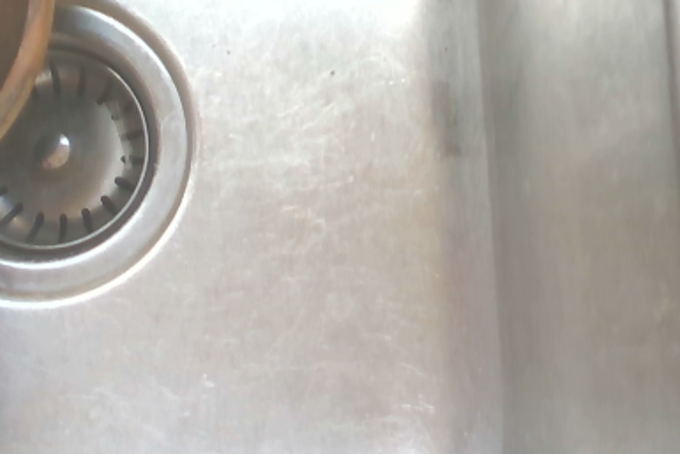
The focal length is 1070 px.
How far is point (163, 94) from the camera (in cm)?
40.1
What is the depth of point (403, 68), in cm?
40.4
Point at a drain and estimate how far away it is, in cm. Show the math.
Pixel: (60, 179)
Edge pixels: (12, 244), (125, 83)
Span in the image = √((125 - 12)² + (244 - 83)²) = 197 px
Physical span ≈ 7.2 cm
Depth = focal length × physical span / span in the image = 1070 × 7.2 / 197 = 39.1 cm
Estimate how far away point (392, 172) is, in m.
0.40
